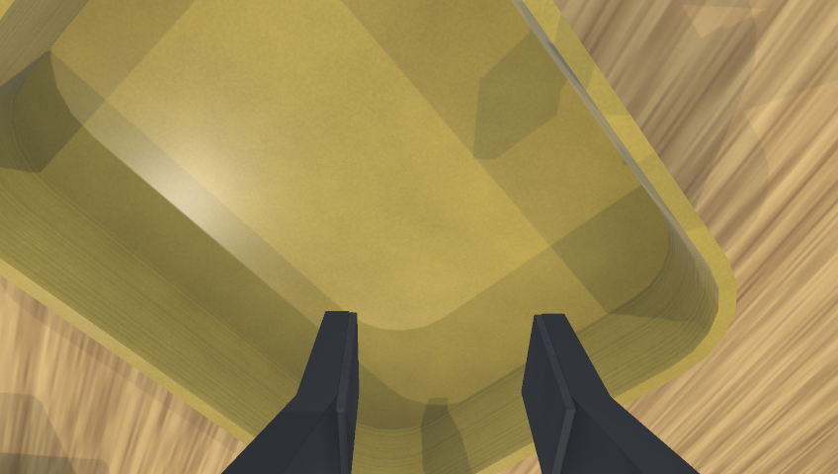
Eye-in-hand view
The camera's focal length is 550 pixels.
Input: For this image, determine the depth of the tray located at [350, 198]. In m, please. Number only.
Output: 0.168
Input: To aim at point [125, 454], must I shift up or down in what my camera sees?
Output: down
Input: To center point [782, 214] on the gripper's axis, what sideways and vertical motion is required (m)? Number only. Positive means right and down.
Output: 0.112, 0.000
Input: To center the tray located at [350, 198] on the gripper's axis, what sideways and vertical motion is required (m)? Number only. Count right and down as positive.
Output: -0.025, -0.007
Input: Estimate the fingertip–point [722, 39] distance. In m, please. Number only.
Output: 0.115
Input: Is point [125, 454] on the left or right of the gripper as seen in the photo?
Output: left
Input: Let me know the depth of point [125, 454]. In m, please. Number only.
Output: 0.228
